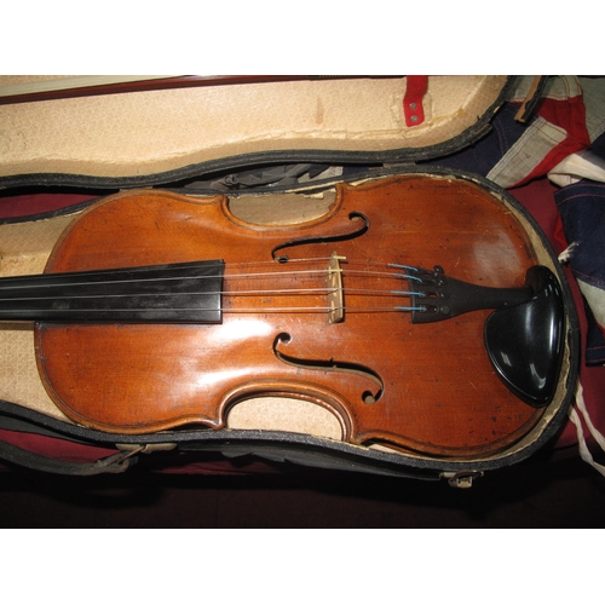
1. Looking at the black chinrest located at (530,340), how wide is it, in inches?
Looks like 2.0 in.
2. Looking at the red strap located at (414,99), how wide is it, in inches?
Looks like 0.6 in.
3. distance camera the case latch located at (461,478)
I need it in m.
It's roughly 0.374 m from the lens.
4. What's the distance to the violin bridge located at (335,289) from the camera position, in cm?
I'd estimate 35.7 cm.
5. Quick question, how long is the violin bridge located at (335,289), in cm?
I'd put the violin bridge located at (335,289) at 4.7 cm.
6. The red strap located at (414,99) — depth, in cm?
Depth: 42.9 cm.
